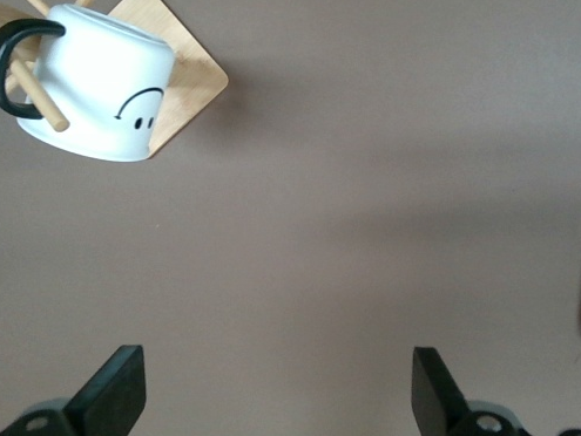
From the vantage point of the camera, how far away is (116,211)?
61.8 centimetres

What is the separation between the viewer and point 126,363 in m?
0.14

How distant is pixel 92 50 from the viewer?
29.4cm

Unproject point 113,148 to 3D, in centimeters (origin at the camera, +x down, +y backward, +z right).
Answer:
(-4.9, -32.1, -12.4)

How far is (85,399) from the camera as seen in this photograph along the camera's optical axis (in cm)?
12.1

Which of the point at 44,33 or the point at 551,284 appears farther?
the point at 551,284

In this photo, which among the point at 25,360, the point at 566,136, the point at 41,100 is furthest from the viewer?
the point at 25,360

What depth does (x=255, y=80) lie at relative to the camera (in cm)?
57.9

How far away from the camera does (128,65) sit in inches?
11.94

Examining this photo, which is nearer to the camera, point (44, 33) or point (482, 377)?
point (44, 33)

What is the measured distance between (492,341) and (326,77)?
17.15 inches

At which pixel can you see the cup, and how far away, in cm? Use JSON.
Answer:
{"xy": [106, 89], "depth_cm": 30.3}

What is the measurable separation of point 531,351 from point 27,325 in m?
0.71

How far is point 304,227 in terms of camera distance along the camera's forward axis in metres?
0.62

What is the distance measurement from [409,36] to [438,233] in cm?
26.2

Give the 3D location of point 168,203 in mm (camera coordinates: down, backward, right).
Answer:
(-20, -614, -163)

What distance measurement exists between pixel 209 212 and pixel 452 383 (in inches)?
20.36

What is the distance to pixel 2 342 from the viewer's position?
25.96 inches
